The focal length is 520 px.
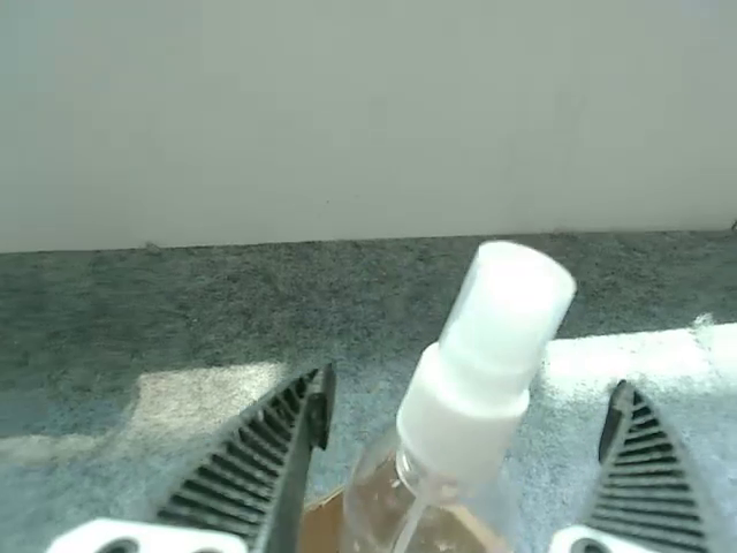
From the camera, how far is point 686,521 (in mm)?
78

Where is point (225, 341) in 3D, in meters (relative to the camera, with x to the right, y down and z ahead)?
(-0.080, 0.033, 0.265)

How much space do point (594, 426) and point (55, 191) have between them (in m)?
0.304

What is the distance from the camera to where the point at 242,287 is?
0.294 meters

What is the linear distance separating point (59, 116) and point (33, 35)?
0.039m

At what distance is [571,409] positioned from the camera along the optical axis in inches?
9.88

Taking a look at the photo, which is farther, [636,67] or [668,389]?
[636,67]

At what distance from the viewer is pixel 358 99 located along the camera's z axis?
0.277 meters

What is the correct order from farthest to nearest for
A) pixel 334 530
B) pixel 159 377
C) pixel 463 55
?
pixel 463 55 → pixel 159 377 → pixel 334 530

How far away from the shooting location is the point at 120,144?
0.895 feet

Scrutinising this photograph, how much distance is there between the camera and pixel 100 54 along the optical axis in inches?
9.58

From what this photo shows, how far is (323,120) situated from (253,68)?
1.71 inches

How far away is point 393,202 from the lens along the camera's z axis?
1.060 feet

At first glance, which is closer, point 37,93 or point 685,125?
point 37,93

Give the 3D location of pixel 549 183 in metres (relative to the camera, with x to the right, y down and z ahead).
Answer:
(0.108, -0.060, 0.334)

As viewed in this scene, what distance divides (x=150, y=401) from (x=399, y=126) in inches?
7.46

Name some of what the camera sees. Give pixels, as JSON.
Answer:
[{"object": "clear bottle", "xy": [380, 490]}]

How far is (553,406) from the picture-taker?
0.824 feet
